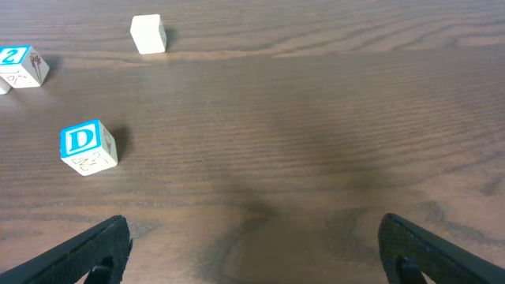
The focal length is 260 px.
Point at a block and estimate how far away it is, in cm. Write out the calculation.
Position in the image: (87, 139)
Edges: (79, 123), (95, 172)
Span in pixels = √((95 - 79)² + (172 - 123)²) = 52 px
Actual span ≈ 4.1 cm
Distance from the camera = focal length × actual span / span in pixels = 260 × 4.1 / 52 = 20.5 cm
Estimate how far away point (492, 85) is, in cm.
26.6
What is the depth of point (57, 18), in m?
0.337
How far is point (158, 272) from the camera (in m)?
0.173
